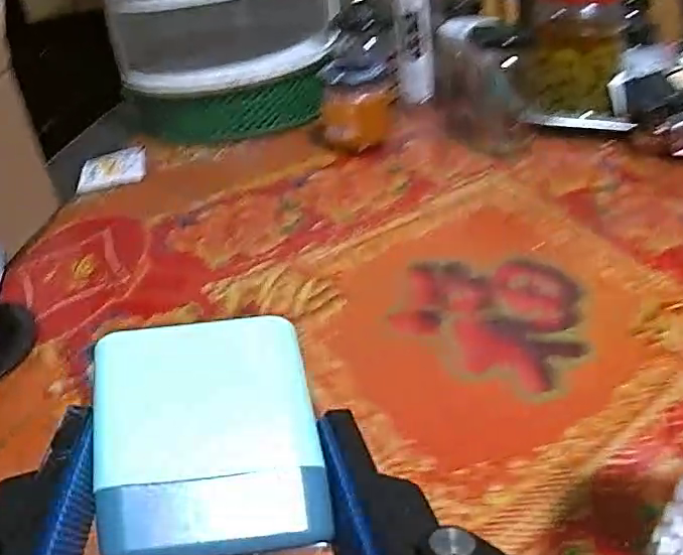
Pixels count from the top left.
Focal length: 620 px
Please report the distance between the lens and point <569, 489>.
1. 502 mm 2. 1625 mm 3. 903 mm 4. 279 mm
4.
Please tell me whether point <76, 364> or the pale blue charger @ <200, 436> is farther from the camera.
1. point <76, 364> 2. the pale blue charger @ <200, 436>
1.
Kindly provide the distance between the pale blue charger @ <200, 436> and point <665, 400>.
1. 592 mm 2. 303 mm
2.
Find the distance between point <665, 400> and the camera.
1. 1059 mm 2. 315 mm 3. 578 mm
2.
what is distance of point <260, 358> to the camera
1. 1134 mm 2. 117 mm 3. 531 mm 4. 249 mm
2.
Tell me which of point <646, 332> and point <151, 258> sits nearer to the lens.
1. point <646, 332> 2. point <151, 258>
1.
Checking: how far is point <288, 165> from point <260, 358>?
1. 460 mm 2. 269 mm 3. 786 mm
1.
